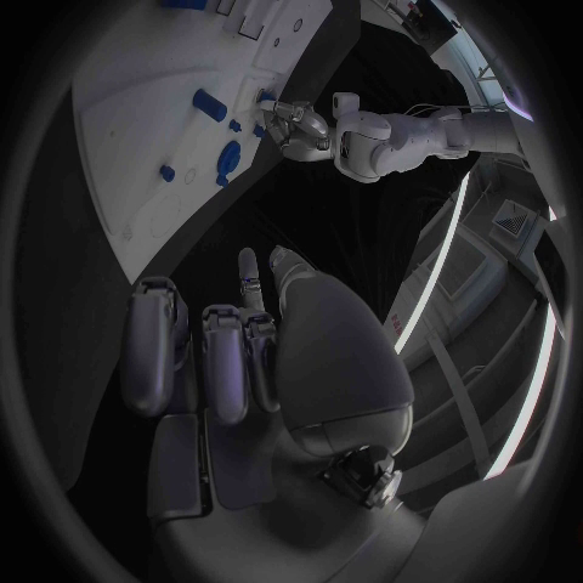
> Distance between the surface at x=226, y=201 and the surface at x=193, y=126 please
12.5 inches
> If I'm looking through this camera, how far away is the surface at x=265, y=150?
17.7 inches
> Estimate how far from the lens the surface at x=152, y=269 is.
9.4 inches
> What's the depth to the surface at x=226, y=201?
17.0 inches
